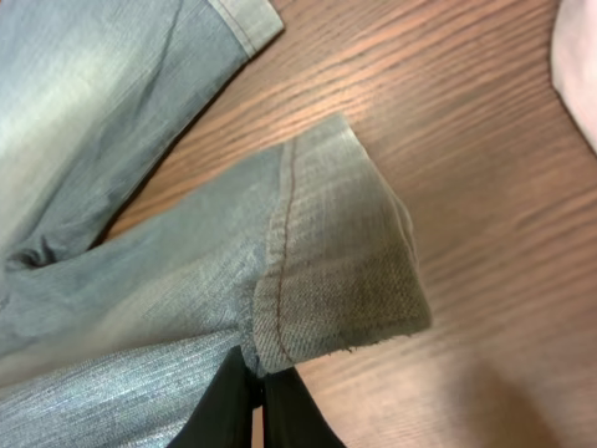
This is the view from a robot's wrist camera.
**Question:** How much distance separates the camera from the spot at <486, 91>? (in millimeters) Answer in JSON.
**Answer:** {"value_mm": 280}

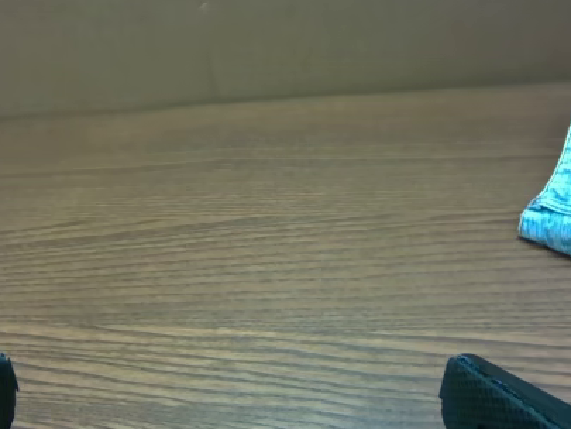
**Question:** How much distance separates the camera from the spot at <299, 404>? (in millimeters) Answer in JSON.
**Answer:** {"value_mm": 248}

